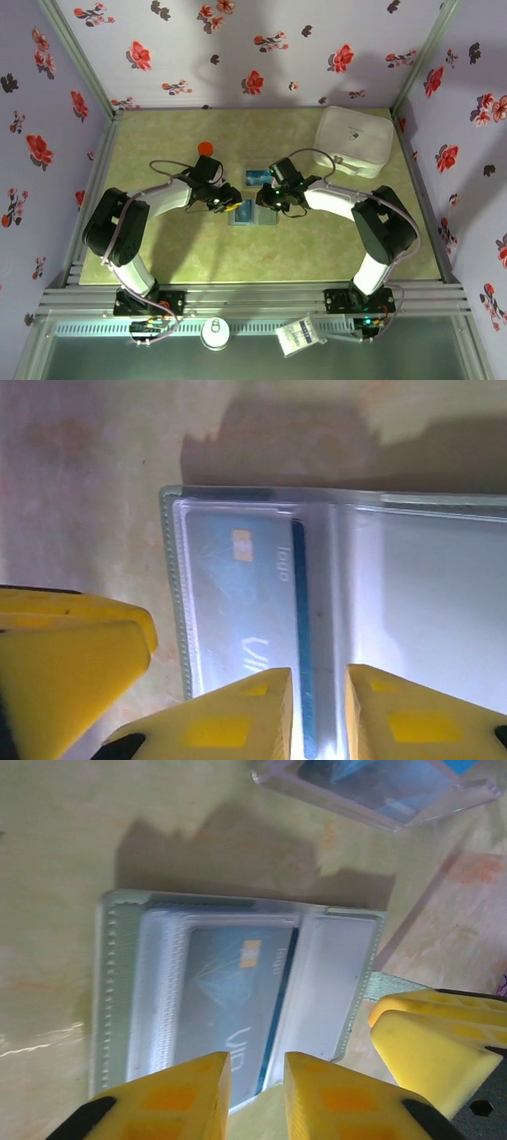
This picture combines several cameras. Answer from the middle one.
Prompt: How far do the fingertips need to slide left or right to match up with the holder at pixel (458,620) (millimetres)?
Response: 37 millimetres right

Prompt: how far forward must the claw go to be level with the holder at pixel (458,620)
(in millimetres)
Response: around 19 millimetres

